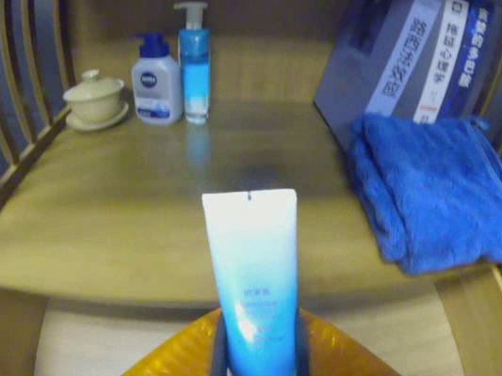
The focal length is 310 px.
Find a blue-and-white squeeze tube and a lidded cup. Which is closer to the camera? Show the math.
Blue-and-white squeeze tube: at (252, 290), depth ≈ 10.8 cm
Lidded cup: at (93, 98), depth ≈ 31.7 cm
Compare the depths: 10.8 < 31.7
Closer: blue-and-white squeeze tube
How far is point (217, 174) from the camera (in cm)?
30.8
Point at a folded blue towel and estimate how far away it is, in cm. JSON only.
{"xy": [440, 193], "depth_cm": 22.1}
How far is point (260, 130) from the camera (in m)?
0.388
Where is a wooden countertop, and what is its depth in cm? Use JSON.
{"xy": [125, 214], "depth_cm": 25.1}
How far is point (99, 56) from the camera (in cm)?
36.2
